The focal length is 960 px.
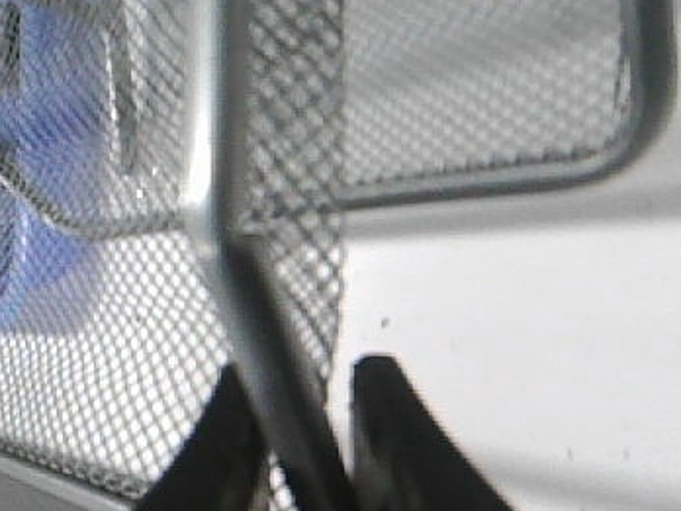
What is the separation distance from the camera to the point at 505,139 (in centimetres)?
22.8

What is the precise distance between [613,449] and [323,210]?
0.120 meters

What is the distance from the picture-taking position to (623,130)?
14.8 centimetres

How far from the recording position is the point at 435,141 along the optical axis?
0.805ft

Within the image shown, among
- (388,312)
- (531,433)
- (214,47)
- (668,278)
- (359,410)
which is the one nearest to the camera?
(214,47)

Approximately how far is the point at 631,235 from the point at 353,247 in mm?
87

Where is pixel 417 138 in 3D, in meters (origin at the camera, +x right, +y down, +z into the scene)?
(0.020, -0.030, 0.249)

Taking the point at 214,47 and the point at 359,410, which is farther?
the point at 359,410

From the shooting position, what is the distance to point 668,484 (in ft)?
0.647

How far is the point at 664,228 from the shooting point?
0.646ft

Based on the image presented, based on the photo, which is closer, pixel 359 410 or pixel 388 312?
pixel 359 410

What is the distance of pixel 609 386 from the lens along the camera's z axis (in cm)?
20.7

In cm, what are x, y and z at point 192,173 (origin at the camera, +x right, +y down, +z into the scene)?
(-1.2, -0.6, 7.4)

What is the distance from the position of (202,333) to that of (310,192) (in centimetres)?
20.0

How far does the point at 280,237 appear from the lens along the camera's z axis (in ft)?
0.340

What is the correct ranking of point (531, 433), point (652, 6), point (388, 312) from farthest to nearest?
point (388, 312) > point (531, 433) > point (652, 6)

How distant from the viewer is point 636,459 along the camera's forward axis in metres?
0.203

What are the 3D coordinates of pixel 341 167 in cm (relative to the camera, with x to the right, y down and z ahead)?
(0.0, -2.3, 25.1)

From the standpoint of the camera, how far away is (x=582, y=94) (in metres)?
0.211

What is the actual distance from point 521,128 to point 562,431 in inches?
2.68

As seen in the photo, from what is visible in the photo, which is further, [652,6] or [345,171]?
[345,171]

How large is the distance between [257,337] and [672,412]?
138 millimetres

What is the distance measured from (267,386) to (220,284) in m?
0.013
